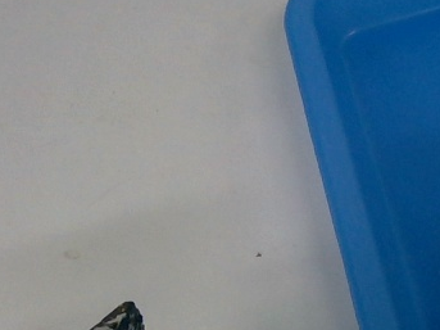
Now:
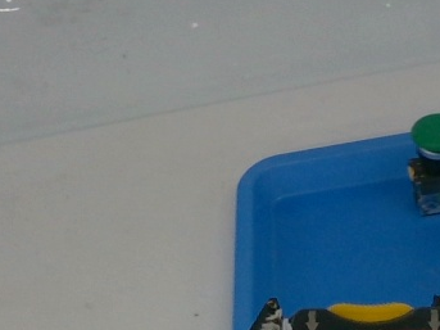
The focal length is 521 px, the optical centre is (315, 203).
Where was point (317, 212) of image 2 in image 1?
[421, 53]
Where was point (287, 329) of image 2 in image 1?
on the gripper
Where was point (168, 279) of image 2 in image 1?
[194, 195]
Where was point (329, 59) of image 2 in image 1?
out of view
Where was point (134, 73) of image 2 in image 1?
out of view
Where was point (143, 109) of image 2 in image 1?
out of view
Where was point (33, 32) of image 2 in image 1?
out of view
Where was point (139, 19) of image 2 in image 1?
out of view
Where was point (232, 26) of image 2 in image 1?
out of view
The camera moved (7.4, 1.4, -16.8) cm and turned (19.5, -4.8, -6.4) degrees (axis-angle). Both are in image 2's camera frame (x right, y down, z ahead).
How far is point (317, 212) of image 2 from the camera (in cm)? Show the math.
Same point in image 1: (421, 53)
Lens distortion: small
Without the rotation = (421, 53) rotated by (-19.5, 4.8, 6.4) degrees = (469, 248)
Parallax in x = 469 - 317 = 152 px
Pixels from centre = 469 - 315 = 154 px
Depth = (focal length * move right - pixels from centre * move ahead) / parallax = (521 * 7.4 - 154 * (-16.8)) / 152 = (3855.4 - (-2587.2)) / 152 = 6442.6 / 152 = 42.4 cm
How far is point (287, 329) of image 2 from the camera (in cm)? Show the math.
Same point in image 1: it moves with the camera, so can't triangulate
Estimated depth: about 8.4 cm
